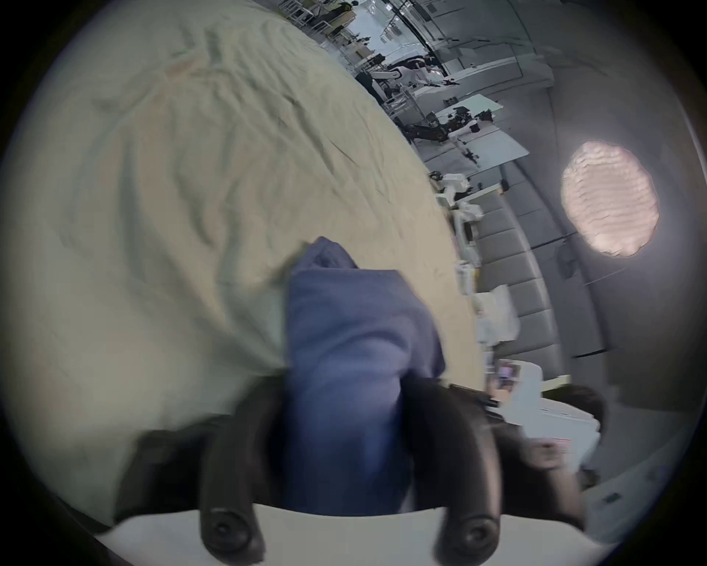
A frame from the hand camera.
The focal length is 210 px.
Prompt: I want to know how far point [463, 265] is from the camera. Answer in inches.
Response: approx. 26.4 inches

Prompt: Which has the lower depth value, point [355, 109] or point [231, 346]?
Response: point [231, 346]

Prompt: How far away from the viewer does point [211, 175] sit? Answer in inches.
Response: approx. 3.8 inches

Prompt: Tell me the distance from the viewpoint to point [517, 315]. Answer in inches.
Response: approx. 30.4 inches

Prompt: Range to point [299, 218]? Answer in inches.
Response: approx. 5.9 inches

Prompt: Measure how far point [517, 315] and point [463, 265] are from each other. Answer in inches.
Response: approx. 17.6 inches

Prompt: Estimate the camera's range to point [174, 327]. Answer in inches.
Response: approx. 2.7 inches

